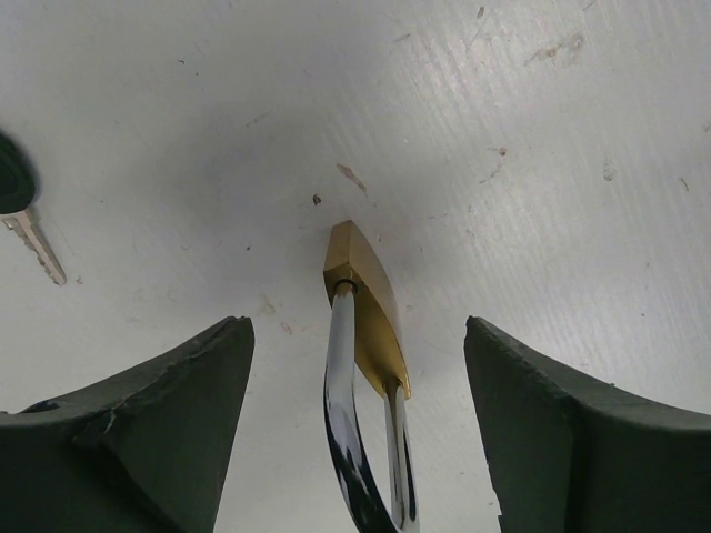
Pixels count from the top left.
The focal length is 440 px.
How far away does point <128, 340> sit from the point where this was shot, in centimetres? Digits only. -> 19.8
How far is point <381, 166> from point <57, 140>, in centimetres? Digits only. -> 12.3
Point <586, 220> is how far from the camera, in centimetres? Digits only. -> 17.2
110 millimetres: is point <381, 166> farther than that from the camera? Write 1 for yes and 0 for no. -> 1
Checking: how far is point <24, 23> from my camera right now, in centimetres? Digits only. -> 14.7
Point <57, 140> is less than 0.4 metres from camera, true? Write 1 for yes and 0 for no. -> 1
